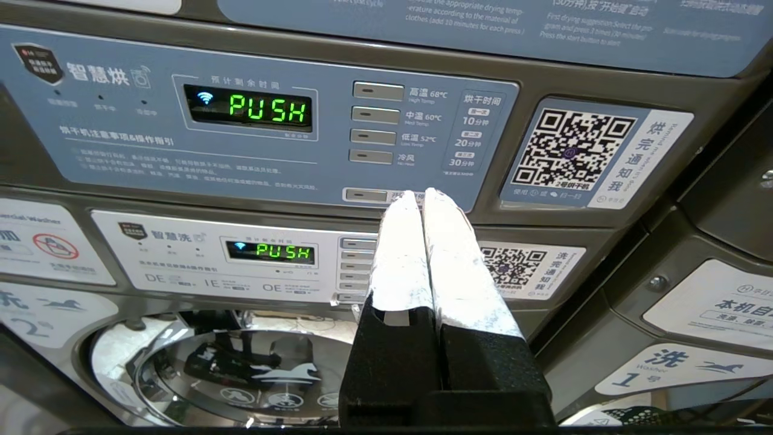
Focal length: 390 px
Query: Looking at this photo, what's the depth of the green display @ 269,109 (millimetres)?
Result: about 217mm
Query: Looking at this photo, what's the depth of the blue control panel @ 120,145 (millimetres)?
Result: about 234mm
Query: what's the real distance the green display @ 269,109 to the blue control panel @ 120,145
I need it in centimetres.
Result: about 9.8cm
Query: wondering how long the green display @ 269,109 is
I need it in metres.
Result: about 0.068m
